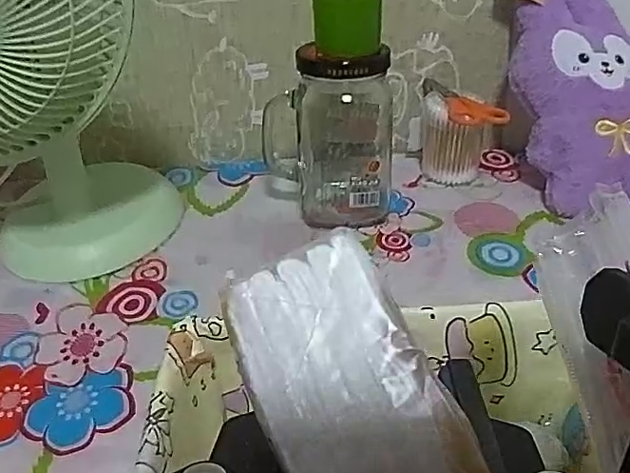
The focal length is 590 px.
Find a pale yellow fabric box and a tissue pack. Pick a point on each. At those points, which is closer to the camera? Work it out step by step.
Pale yellow fabric box: at (509, 343), depth ~ 24.7 cm
Tissue pack: at (355, 409), depth ~ 7.8 cm
Compare the depths: 7.8 < 24.7
Closer: tissue pack
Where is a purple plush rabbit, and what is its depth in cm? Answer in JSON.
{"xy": [594, 105], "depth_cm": 47.6}
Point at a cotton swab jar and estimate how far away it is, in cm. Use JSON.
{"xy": [450, 144], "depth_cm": 52.3}
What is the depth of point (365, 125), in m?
0.436
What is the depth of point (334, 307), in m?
0.086
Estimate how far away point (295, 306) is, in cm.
8.7
